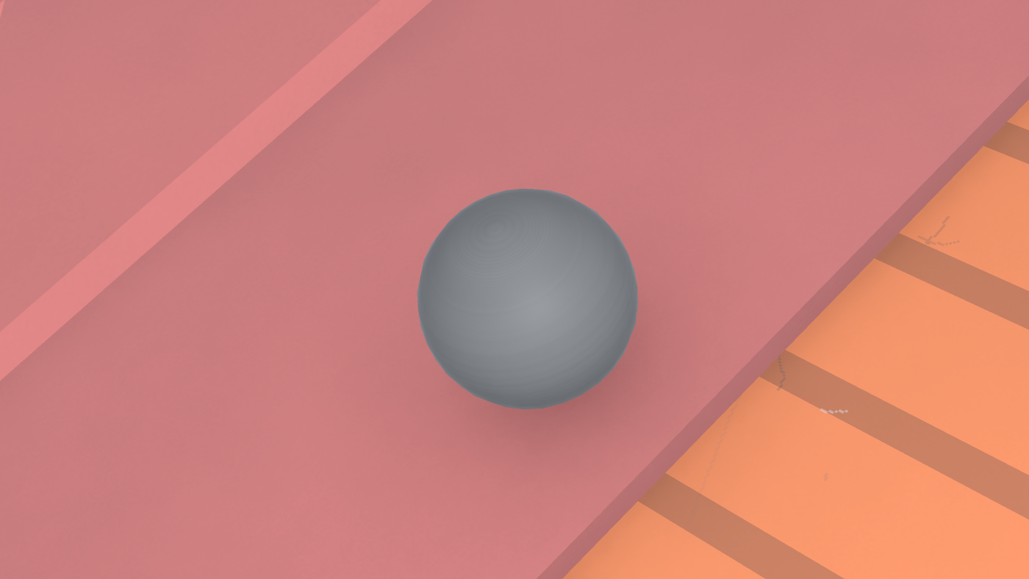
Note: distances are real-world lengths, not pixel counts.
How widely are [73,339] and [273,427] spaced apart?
0.065m

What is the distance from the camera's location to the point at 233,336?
435mm

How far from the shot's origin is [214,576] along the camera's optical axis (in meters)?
0.394

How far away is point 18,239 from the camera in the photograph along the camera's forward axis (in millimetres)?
269

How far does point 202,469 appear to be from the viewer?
41.3 cm

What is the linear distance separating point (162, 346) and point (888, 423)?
0.166 meters

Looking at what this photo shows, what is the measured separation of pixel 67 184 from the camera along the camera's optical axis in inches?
10.78

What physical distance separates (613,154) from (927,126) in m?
0.070

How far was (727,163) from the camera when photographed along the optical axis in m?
0.423

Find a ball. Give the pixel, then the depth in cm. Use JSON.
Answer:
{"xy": [527, 298], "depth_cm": 36.4}

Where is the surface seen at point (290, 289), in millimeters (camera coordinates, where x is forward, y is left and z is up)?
(439, 51, 0)

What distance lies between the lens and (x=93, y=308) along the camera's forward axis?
45.4cm

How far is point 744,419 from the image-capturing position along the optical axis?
15.25 inches

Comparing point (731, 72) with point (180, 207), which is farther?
point (731, 72)

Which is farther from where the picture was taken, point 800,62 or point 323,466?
point 800,62

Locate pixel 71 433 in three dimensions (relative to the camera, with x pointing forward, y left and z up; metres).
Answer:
(0.431, 0.098, -0.032)

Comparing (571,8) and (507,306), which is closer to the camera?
(507,306)

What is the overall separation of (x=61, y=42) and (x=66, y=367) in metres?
0.163
